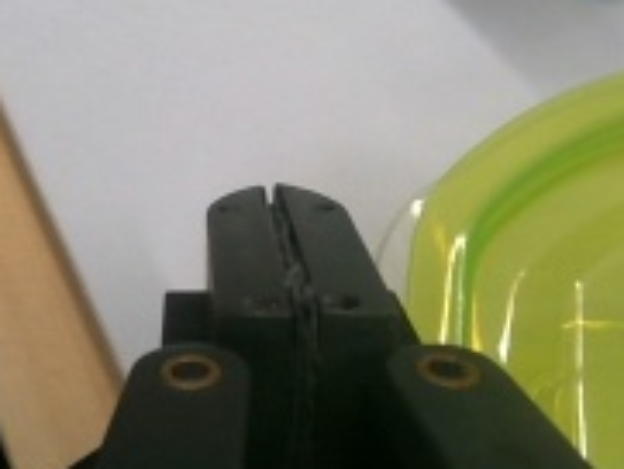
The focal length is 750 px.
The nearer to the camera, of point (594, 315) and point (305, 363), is point (305, 363).
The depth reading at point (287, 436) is 8.0cm.
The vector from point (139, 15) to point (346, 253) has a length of 13.1cm.
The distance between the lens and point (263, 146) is 18.0cm.
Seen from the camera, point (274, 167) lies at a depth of 17.8cm.
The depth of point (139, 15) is 19.6cm.
